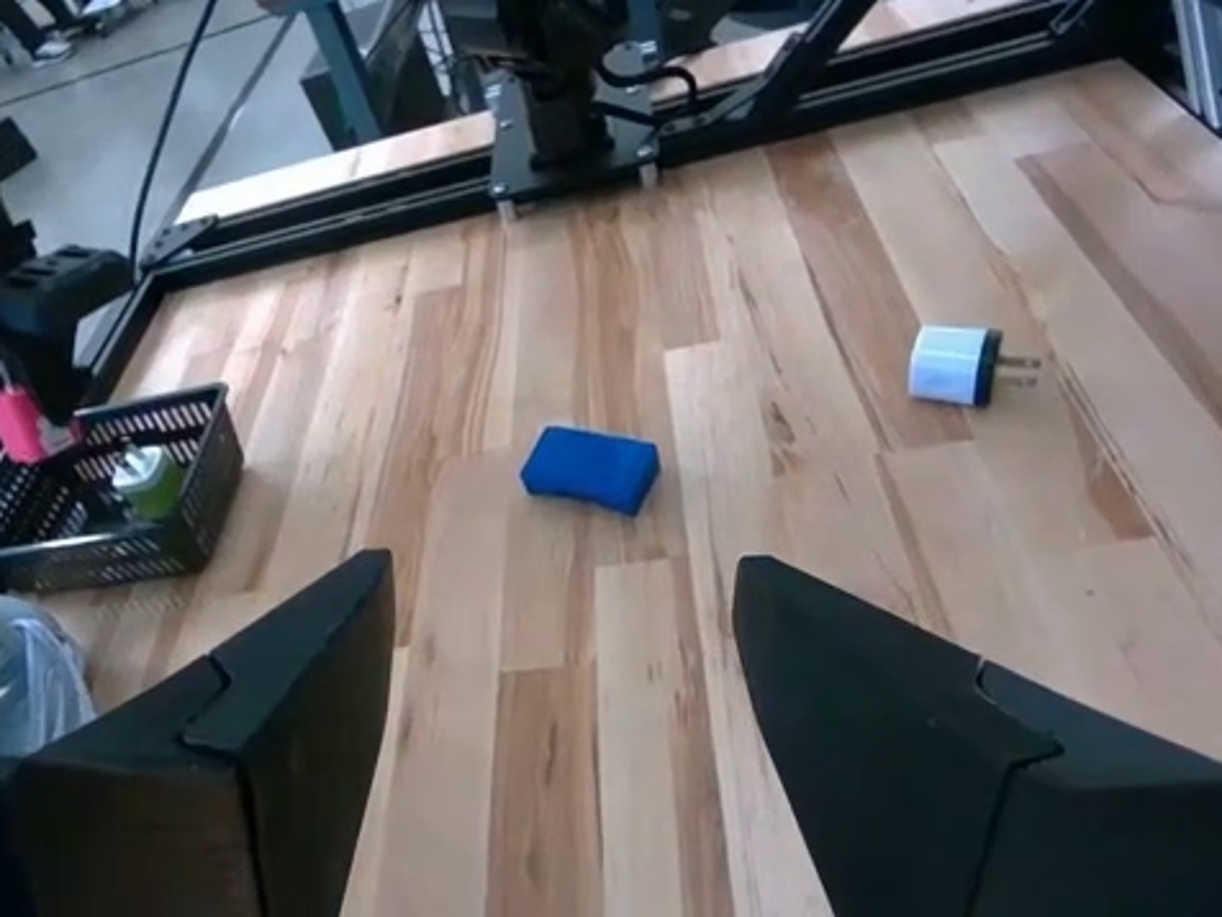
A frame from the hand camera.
The blue block near column 596, row 468 is approximately 34 millimetres in width.
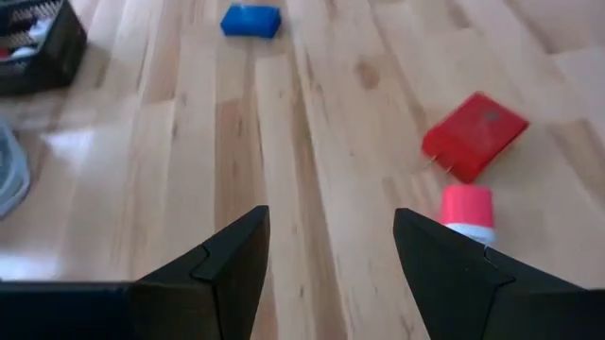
The red block near column 465, row 141 is approximately 43 millimetres in width.
